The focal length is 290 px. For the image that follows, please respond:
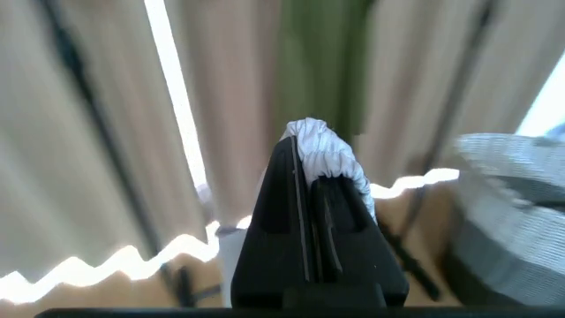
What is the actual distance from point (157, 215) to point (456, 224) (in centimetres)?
85.3

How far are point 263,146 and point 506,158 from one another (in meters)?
0.619

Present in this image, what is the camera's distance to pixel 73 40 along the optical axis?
51.0 cm

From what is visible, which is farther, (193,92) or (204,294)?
(204,294)

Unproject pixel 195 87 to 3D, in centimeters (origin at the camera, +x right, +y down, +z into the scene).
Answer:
(-18.4, -15.4, 62.4)

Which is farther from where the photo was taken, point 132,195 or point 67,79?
point 132,195

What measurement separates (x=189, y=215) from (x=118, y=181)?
213 millimetres

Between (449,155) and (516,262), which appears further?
(449,155)

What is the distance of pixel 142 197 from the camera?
0.770 m

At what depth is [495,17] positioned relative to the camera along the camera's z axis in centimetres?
74.6

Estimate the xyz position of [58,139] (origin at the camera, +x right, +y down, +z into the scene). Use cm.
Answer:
(-46.6, -4.0, 59.9)

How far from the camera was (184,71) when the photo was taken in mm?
597

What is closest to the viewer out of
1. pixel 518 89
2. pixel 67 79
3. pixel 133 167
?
pixel 67 79

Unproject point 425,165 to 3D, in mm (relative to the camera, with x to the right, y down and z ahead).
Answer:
(514, 26, 1021)

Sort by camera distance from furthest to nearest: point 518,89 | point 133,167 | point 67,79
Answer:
point 518,89
point 133,167
point 67,79

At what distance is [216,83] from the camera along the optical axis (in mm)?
635

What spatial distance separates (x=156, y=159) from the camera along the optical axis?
70.6cm

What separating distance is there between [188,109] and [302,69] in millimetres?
270

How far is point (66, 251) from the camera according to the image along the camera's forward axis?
78.4cm

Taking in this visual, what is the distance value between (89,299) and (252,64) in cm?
82.9

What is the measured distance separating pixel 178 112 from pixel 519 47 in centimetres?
95.5

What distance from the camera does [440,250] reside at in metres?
0.943

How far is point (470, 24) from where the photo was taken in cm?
73.7
